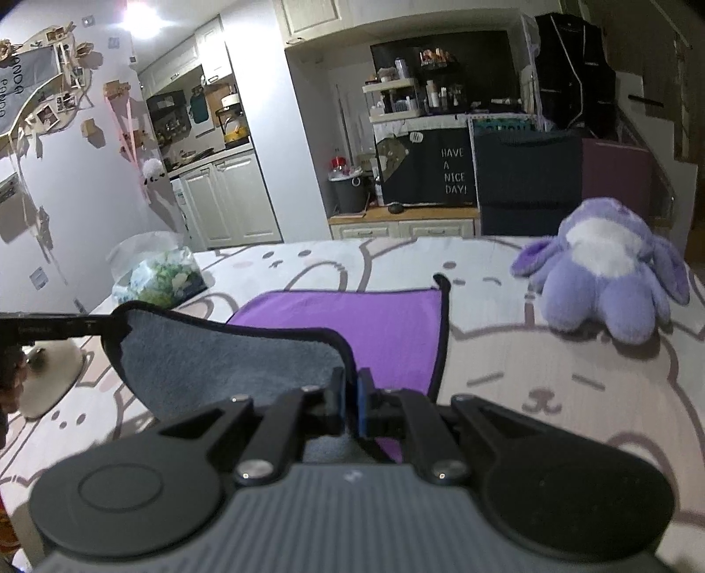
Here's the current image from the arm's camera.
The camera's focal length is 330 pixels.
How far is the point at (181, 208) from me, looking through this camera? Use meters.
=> 2.70
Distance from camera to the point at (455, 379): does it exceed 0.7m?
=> nope
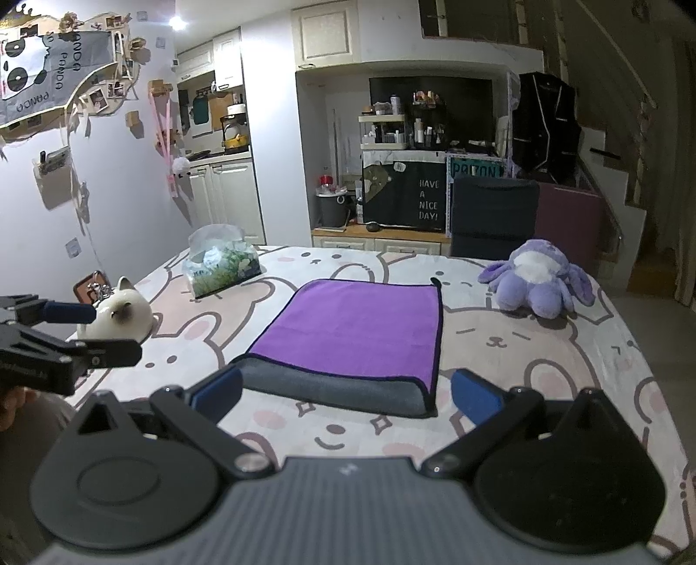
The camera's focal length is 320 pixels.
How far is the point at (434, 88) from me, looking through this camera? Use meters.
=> 2.04
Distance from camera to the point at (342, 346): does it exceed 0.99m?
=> nope
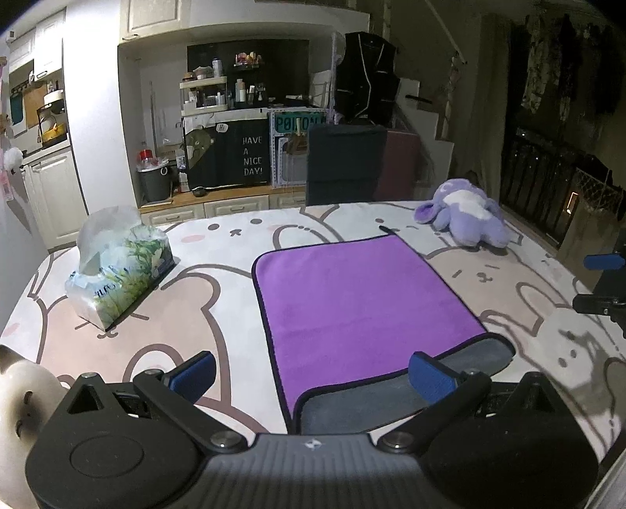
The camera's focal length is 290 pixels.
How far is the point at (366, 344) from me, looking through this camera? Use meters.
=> 0.34
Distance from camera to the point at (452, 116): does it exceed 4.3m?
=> nope
